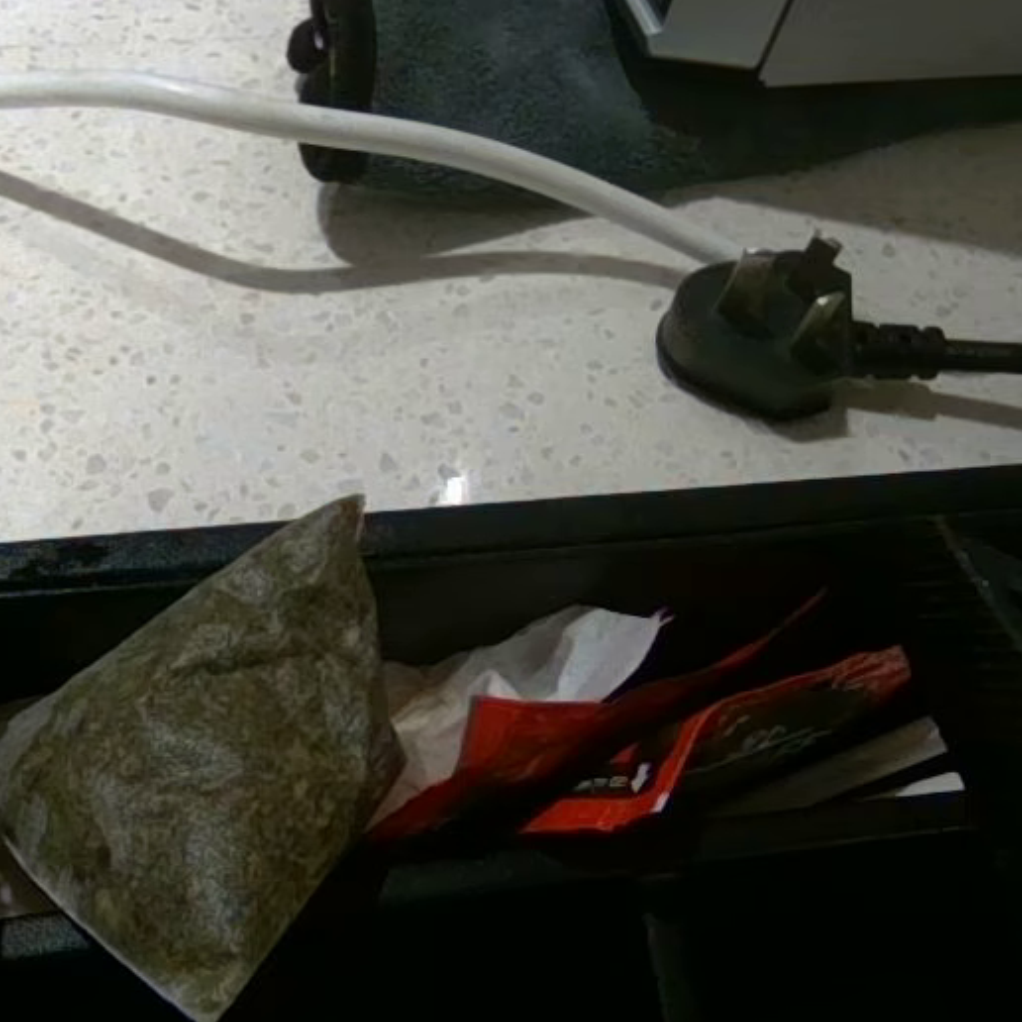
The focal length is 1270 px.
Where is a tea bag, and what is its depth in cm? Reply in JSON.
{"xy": [197, 771], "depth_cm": 11.6}
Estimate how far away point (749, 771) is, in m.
0.14
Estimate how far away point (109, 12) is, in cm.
31.9
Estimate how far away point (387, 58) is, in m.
0.27
